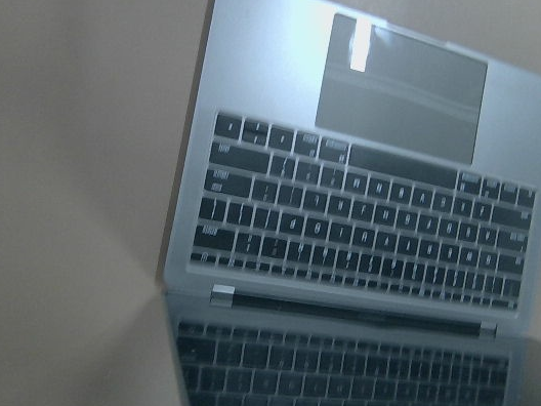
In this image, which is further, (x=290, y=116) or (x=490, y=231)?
(x=490, y=231)

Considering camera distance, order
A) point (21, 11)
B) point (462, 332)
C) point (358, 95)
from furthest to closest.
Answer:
point (462, 332), point (358, 95), point (21, 11)

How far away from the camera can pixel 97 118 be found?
312mm

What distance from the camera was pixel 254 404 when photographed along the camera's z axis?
21.7 cm

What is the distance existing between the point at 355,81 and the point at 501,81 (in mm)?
132

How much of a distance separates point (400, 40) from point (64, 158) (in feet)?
0.837

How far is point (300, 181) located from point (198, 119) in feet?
0.274

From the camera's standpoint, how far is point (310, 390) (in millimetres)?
242

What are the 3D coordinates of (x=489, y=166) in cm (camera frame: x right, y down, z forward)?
(17.8, -3.0, 38.3)

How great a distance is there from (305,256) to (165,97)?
5.79 inches

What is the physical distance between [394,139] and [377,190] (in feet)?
0.135

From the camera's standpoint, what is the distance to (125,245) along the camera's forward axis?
31.8cm

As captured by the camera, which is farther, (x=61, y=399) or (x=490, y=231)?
(x=490, y=231)

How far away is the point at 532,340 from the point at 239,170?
0.956 feet

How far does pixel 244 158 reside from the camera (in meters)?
0.330

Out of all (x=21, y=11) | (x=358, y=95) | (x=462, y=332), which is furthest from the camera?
(x=462, y=332)

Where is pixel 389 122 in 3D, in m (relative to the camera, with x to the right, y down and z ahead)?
(0.091, -0.061, 0.359)

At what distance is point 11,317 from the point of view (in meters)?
0.301

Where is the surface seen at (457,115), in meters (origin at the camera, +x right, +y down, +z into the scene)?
(0.149, -0.070, 0.375)

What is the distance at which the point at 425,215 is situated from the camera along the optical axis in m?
0.368

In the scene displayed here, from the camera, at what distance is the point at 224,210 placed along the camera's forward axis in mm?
326

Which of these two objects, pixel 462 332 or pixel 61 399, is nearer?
pixel 61 399

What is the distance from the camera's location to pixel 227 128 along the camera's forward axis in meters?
0.327
